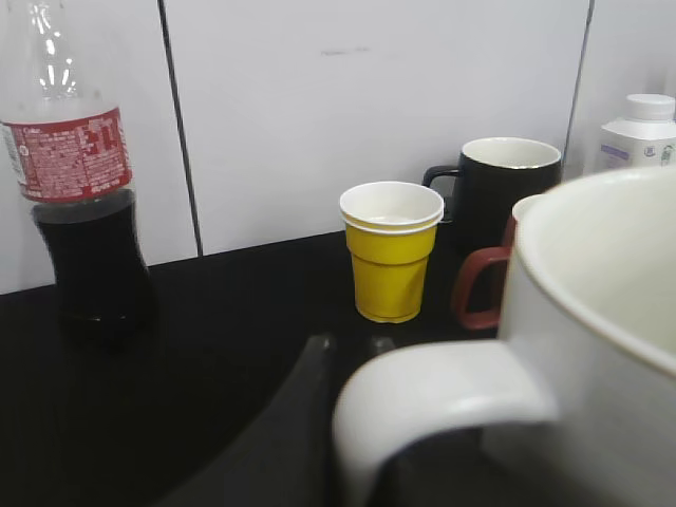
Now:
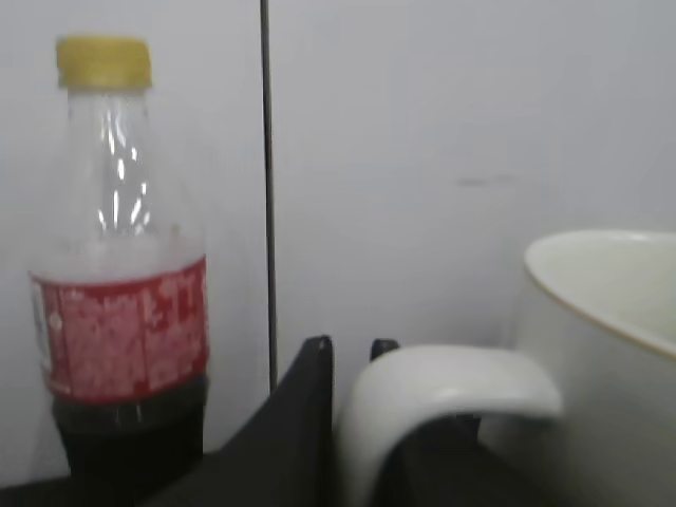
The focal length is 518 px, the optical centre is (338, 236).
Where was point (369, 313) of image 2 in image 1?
[246, 207]
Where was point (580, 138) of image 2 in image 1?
[383, 67]
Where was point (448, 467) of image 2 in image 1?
on the gripper
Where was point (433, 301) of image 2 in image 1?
[293, 194]
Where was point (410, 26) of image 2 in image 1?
out of view
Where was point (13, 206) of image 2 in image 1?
out of view
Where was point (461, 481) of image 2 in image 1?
on the gripper
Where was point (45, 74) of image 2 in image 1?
out of view
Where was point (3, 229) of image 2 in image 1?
out of view
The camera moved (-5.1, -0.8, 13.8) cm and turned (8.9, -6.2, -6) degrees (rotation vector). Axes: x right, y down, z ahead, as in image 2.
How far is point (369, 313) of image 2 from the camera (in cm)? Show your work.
In image 1: (246, 207)
Lens distortion: small
Corrected for the turn = (246, 207) rotated by (-8.9, 6.2, 6) degrees = (302, 281)
Parallax in x = 302 - 369 = -67 px
Pixels from centre = 302 - 338 = -36 px
Depth = (focal length · move right - pixels from centre · move ahead) / parallax = (518 · (-5.1) - (-36) · 13.8) / (-67) = (-2641.8 - (-496.8)) / (-67) = -2145 / (-67) = 32.0 cm
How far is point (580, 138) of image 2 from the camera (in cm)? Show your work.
In image 1: (383, 67)
Lens distortion: small
Corrected for the turn = (383, 67) rotated by (-8.9, 6.2, 6) degrees = (451, 159)
Parallax in x = 451 - 580 = -129 px
Pixels from centre = 451 - 338 = 113 px
Depth = (focal length · move right - pixels from centre · move ahead) / parallax = (518 · (-5.1) - 113 · 13.8) / (-129) = (-2641.8 - 1559.4) / (-129) = -4201.2 / (-129) = 32.6 cm
